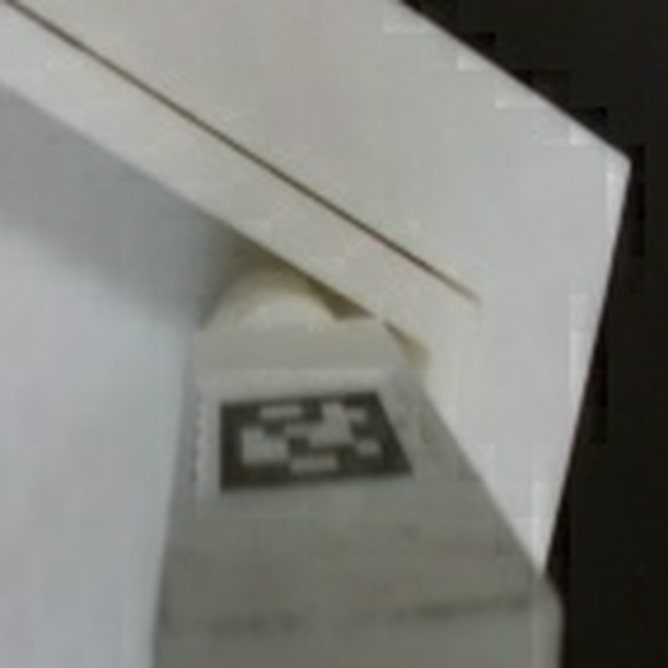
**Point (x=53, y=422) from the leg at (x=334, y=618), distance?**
About 9.3 cm.

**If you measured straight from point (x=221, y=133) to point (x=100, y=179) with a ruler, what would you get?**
Around 3.5 cm, point to point.

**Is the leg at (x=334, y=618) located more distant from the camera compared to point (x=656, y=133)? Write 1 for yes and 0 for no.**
0

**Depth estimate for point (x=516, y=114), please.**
12.3 cm, roughly.

